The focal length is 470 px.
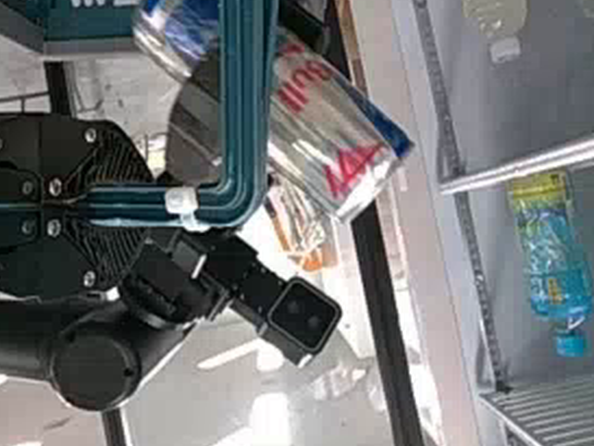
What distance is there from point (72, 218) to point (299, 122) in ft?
0.308

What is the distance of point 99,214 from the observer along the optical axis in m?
0.160

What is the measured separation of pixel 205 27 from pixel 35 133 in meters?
0.092

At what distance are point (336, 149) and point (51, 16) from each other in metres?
0.386

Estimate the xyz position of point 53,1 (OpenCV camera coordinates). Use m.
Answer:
(-0.231, -0.211, 0.437)

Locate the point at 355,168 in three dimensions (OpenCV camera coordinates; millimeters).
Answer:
(24, -23, 194)

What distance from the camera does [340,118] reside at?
195 mm

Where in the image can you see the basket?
[96, 31]

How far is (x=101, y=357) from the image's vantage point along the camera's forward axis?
1.237 ft

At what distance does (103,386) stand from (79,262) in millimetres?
258

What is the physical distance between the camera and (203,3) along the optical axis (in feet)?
0.679

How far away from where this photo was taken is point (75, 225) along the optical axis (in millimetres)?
160

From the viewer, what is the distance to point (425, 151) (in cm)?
71.7

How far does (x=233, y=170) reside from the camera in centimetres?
15.7

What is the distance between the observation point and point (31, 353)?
393 mm

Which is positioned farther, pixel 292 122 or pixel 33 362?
pixel 33 362
